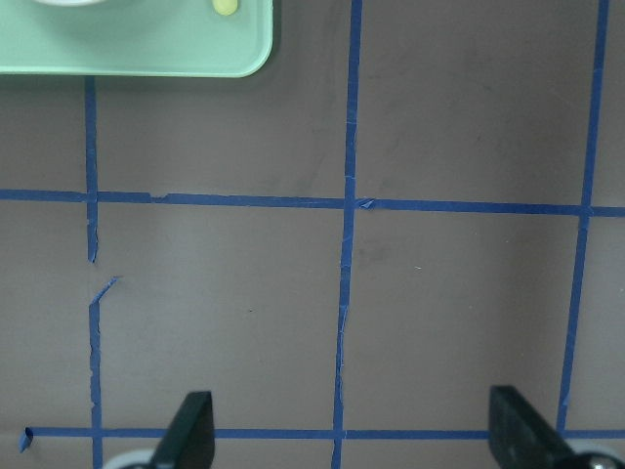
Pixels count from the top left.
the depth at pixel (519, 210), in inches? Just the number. 17.7
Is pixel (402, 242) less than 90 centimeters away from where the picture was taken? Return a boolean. True
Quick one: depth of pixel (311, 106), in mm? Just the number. 426
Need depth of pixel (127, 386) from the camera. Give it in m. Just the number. 0.452
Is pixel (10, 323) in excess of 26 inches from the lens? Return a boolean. False
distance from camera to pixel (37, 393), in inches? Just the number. 17.6
